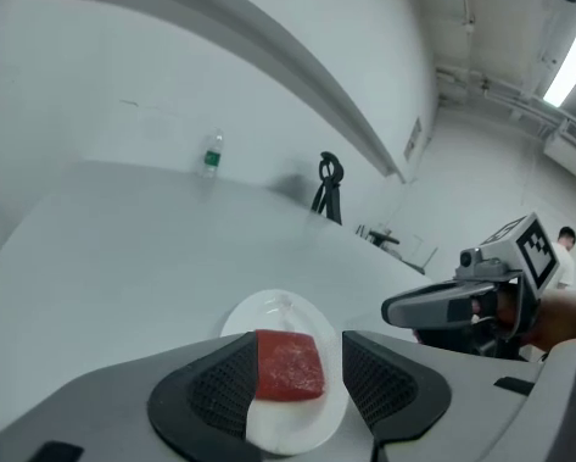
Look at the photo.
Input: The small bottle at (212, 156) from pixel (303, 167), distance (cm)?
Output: 67.8
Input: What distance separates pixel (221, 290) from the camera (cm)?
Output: 21.1
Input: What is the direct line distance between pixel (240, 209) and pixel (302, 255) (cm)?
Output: 25.2
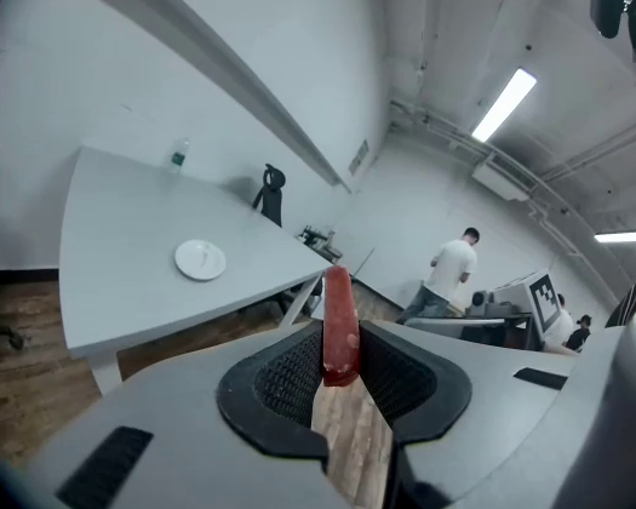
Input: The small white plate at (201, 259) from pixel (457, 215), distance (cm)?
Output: 368.5
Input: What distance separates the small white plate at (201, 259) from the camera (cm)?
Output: 43.2
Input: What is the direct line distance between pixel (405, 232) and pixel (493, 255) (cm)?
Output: 175.6
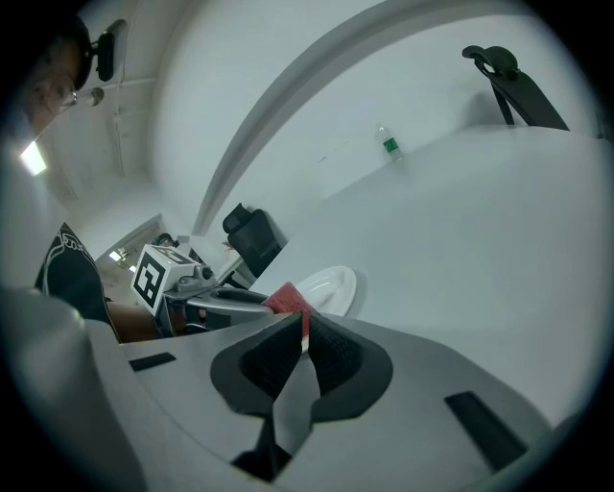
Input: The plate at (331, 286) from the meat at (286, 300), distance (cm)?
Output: 7.9
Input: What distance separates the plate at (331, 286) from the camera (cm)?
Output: 20.7
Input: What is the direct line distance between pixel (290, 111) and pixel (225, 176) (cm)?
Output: 83.3
